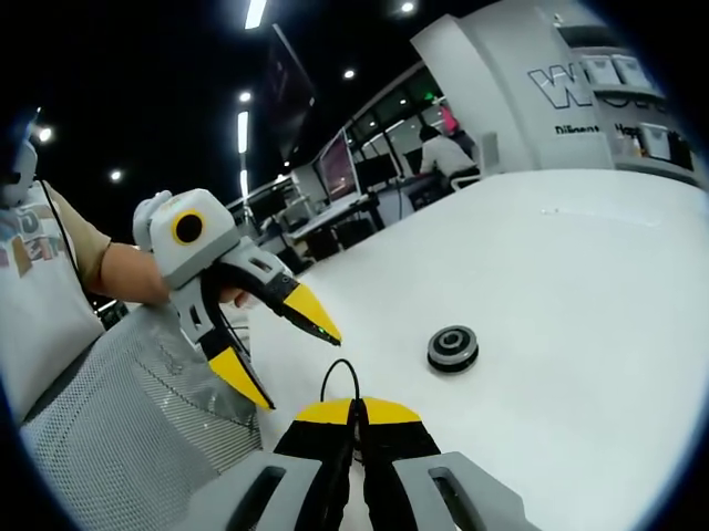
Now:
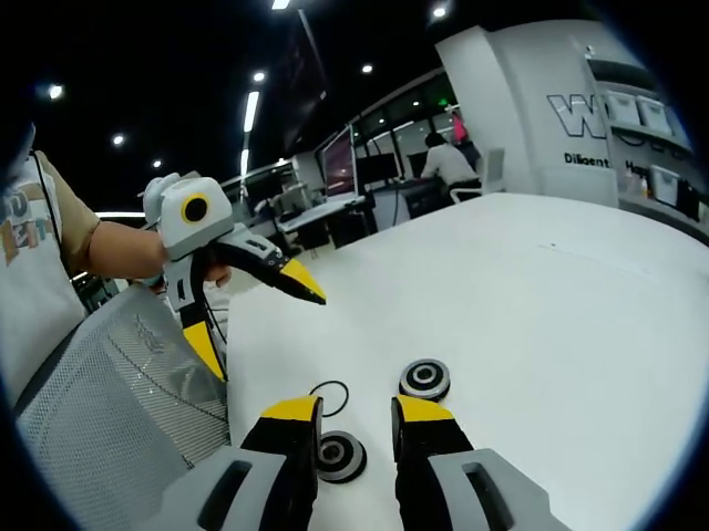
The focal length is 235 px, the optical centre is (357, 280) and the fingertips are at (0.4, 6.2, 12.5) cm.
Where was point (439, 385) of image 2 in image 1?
[467, 348]
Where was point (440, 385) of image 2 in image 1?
[468, 348]
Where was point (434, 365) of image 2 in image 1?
[460, 330]
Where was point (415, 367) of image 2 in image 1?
[441, 335]
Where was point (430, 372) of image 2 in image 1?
[456, 337]
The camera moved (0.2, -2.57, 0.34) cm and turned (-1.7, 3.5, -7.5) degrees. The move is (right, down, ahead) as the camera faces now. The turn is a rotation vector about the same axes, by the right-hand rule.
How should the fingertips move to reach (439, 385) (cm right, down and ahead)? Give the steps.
In image 1: (467, 348)
Lens distortion: too large to triangulate
Depth ≈ 16.3 cm
Right of the camera ≈ 6.4 cm
Down from the camera ≈ 8.3 cm
Offset = (right, down, depth) − fingertips = (6.4, 8.3, 16.3) − (0.4, 6.2, 12.5) = (6.0, 2.1, 3.8) cm
Between the fingers? no
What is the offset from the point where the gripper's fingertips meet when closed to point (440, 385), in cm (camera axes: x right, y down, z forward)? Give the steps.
In image 1: (468, 348)
Lens distortion: too large to triangulate
Depth ≈ 16.3 cm
Right of the camera ≈ 6.5 cm
Down from the camera ≈ 8.3 cm
Offset = (right, down, depth) − fingertips = (6.5, 8.3, 16.3) − (0.4, 6.2, 12.5) = (6.1, 2.1, 3.8) cm
Between the fingers? no
